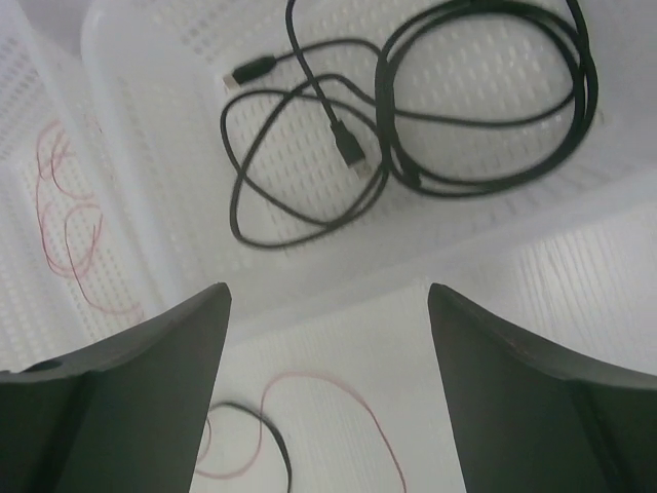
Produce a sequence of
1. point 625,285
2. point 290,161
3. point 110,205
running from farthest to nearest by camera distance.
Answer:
point 290,161
point 110,205
point 625,285

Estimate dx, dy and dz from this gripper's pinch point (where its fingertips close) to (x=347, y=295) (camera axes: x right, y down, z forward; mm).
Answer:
(16, 19, 192)

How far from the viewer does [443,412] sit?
0.316 m

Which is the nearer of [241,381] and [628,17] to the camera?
[628,17]

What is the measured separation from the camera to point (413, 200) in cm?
31.1

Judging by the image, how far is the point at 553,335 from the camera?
28.2 centimetres

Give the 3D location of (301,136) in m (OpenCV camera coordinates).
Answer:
(-0.024, -0.098, 0.338)

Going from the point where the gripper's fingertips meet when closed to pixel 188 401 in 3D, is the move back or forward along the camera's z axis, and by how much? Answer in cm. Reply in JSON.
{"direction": "back", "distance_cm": 3.8}

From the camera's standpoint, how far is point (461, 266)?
0.304 m

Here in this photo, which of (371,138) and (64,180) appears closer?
(371,138)

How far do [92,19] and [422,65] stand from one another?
242mm

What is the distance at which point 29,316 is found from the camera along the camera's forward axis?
1.444 ft

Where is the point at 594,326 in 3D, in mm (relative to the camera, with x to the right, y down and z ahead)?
(182, 51, 272)

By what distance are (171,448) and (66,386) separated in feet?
0.157

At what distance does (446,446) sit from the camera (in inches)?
12.47

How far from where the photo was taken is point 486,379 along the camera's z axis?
0.320 ft

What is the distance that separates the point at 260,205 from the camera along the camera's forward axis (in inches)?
14.10

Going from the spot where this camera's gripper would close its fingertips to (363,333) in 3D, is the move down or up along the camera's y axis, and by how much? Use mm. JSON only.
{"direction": "down", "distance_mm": 51}

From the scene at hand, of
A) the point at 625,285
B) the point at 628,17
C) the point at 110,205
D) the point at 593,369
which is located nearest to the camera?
the point at 593,369

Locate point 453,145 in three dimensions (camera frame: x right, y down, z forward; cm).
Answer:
(9.1, -7.8, 29.4)

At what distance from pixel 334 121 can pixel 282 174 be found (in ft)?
0.213

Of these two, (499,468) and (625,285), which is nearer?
(499,468)

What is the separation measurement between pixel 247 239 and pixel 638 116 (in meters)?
0.306

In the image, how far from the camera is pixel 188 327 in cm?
11.0

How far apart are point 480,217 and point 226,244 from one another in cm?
20.2

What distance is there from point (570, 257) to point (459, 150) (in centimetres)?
10.8

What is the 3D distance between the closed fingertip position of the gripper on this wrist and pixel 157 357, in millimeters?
70
